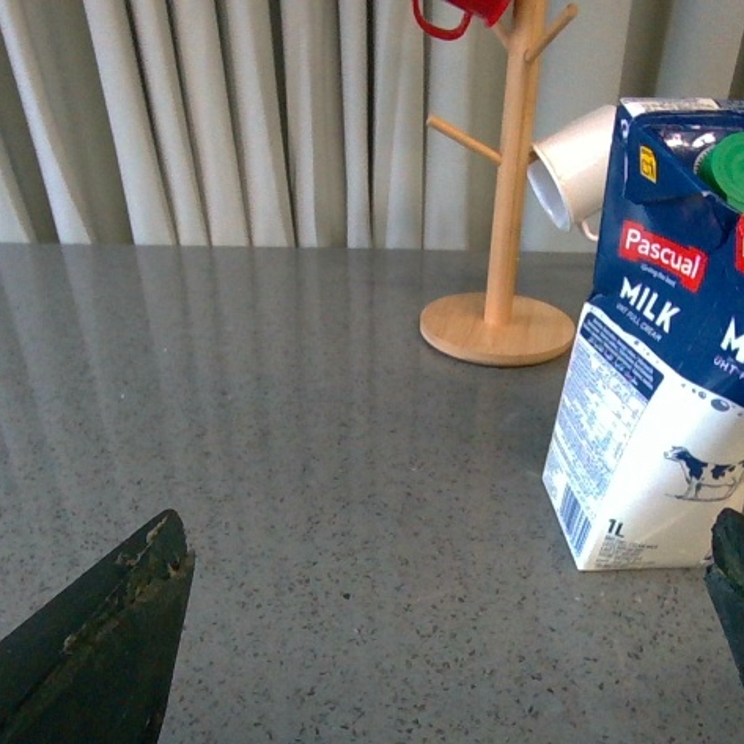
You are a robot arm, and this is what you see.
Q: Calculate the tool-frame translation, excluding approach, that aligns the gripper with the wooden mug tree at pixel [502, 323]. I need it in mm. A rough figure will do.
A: right 91 millimetres, down 144 millimetres
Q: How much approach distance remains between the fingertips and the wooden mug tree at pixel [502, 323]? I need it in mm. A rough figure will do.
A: approximately 398 millimetres
